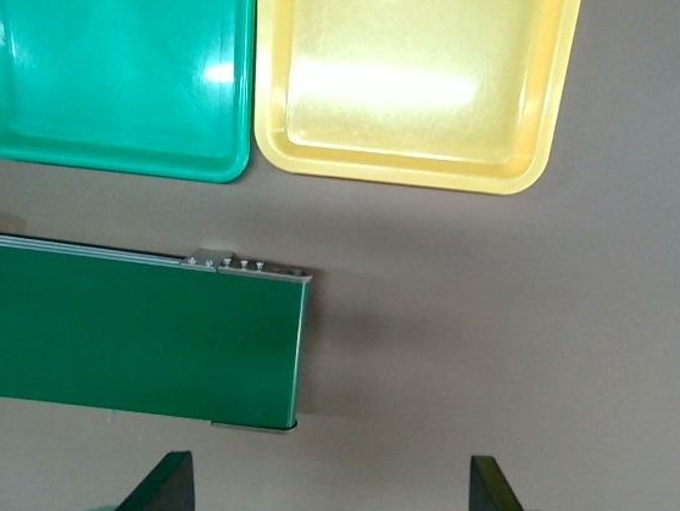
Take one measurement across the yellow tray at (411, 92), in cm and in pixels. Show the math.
Actual span ≈ 26.5 cm
Opposite edges: (256, 96), (559, 96)
Span in pixels = 559 − 256 = 303 px
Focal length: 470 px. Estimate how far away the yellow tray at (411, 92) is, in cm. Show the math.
Distance from the camera = focal length × actual span ÷ span in pixels = 470 × 26.5 ÷ 303 = 41.1 cm
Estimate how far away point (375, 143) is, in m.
0.446
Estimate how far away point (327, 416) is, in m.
0.534
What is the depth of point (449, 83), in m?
0.430
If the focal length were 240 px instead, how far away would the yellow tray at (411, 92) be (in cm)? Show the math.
Distance from the camera = focal length × actual span ÷ span in pixels = 240 × 26.5 ÷ 303 = 21.0 cm
